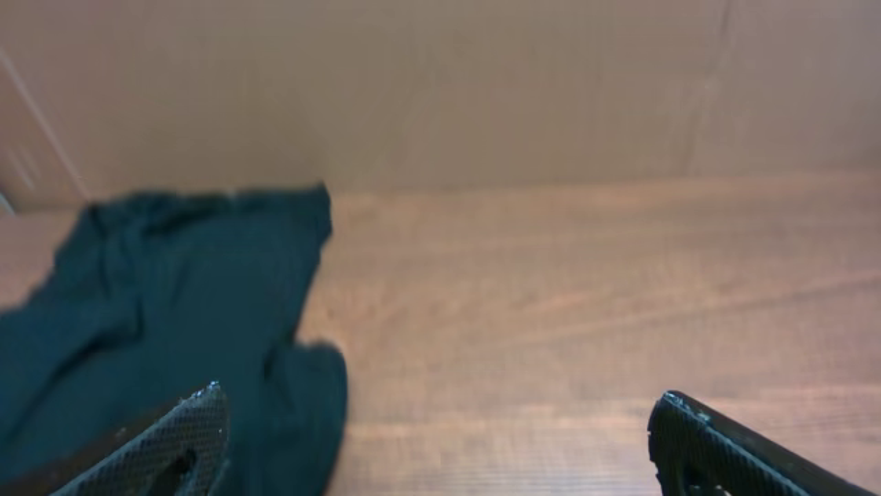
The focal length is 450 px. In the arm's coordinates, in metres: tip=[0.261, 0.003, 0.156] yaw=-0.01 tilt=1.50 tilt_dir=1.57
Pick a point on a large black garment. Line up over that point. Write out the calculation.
Large black garment: at (160, 314)
Going straight down, the gripper lands: below the image
Gap right in the image ≈ -0.231 m
Gap up in the image ≈ 0.214 m
Image right, in the arm's axes = (cos(yaw), sin(yaw)) = (cos(-0.01), sin(-0.01)) = (1.000, -0.010)
Image up, in the arm's axes = (-sin(yaw), cos(yaw)) = (0.010, 1.000)
Move = gap right × image right + gap up × image up = -0.231 × (1.000, -0.010) + 0.214 × (0.010, 1.000) = (-0.229, 0.216) m
Goal = tip + move = (0.261, 0.003) + (-0.229, 0.216) = (0.032, 0.219) m
Distance to move = √((-0.229)² + 0.216²) = 0.315 m
Lined up already (within 0.02 m)? 0.315 ≥ 0.02, so no
